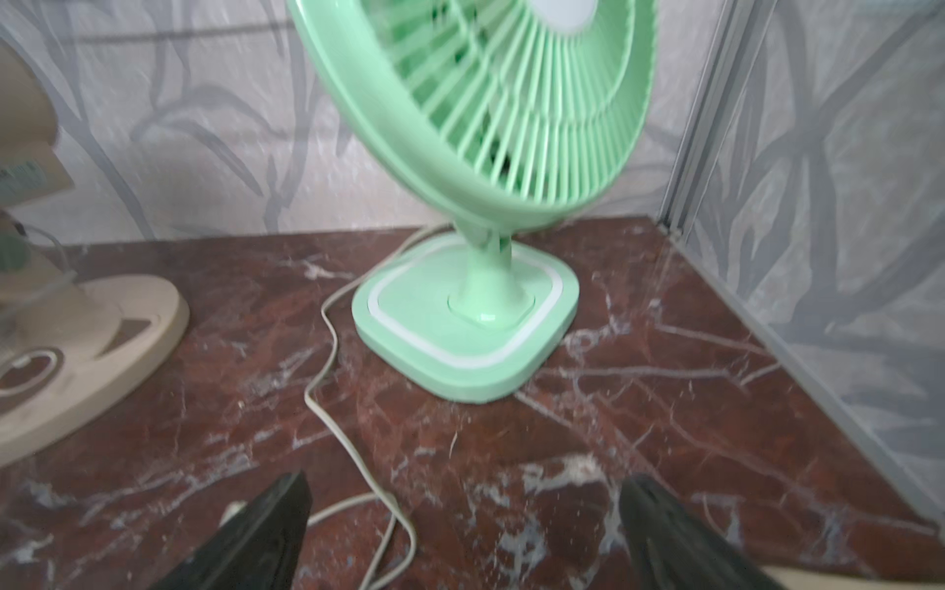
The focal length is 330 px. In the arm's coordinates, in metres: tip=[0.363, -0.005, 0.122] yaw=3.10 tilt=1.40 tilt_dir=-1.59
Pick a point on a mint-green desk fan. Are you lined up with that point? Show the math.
Mint-green desk fan: at (475, 168)
Where the gripper would land if lowered vertically: below the picture
Error right in the picture ~ 0.007 m
Error up in the picture ~ 0.094 m
Picture right, in the arm's axes = (cos(yaw), sin(yaw)) = (cos(3.10), sin(3.10)) = (-0.999, 0.042)
Picture up, in the arm's axes = (-sin(yaw), cos(yaw)) = (-0.042, -0.999)
Move = error right * picture right + error up * picture up = 0.007 * (-0.999, 0.042) + 0.094 * (-0.042, -0.999) = (-0.011, -0.094) m
Target = tip + move = (0.363, -0.005) + (-0.011, -0.094) = (0.352, -0.099) m
Length of the move = sqrt((-0.011)**2 + (-0.094)**2) = 0.095 m
Lined up (within 0.02 m)? 0.095 >= 0.02, so no
